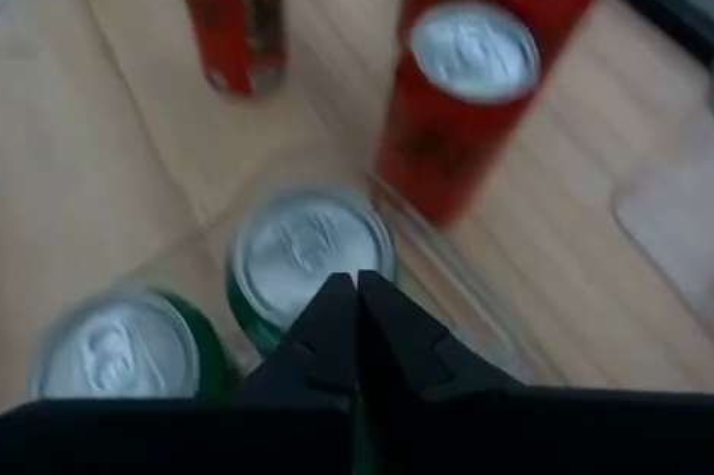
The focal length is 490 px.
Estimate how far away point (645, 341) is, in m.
0.278
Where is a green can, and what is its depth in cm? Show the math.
Location: (132, 347)
Edges: (41, 342), (218, 340)
Span in the image = sqrt((218 - 41)**2 + (342 - 340)**2) = 177 px
Actual span ~ 5.8 cm
Depth = focal length * actual span / span in the image = 490 * 5.8 / 177 = 16.1 cm
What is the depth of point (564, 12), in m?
0.245
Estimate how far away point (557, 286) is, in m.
0.294
